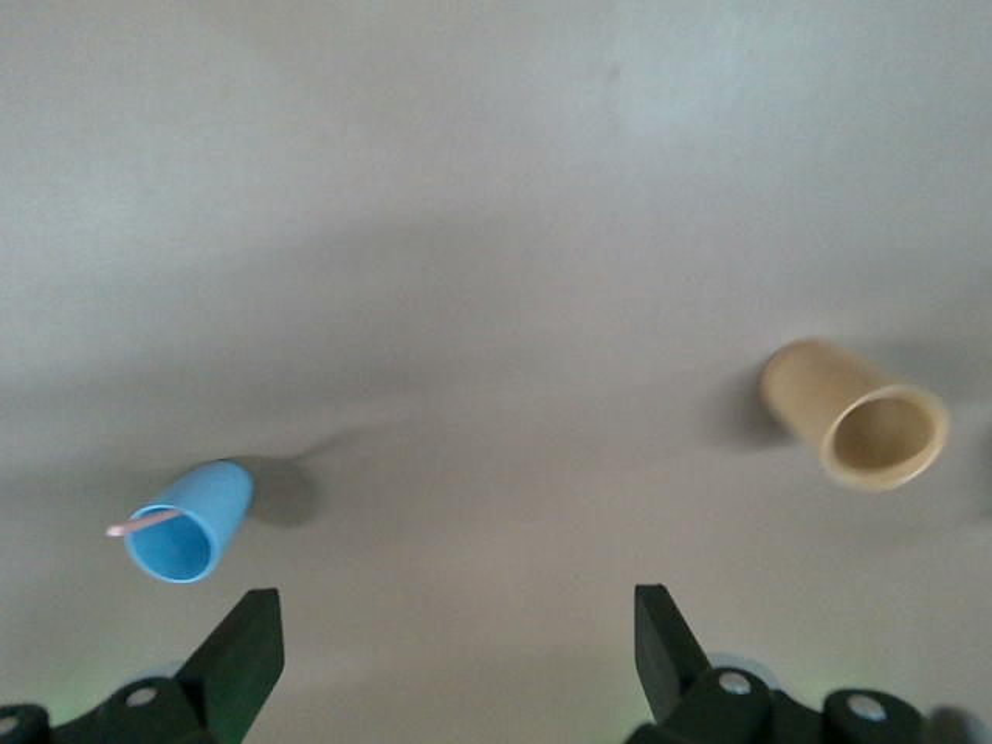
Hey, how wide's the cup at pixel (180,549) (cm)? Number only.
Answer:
7.2
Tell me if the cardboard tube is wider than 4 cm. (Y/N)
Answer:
Y
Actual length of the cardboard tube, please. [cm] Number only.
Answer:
14.1
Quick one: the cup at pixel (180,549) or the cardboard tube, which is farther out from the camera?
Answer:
cup
